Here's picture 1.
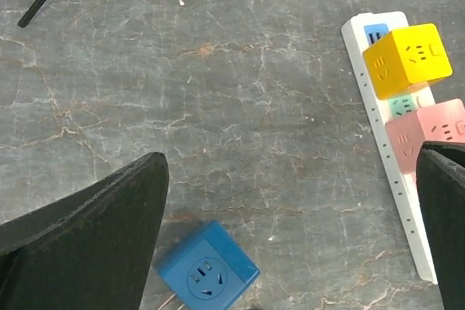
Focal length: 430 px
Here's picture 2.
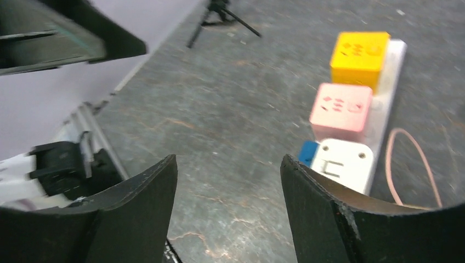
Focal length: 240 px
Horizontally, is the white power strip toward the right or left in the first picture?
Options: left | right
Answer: right
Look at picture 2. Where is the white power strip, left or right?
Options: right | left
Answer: right
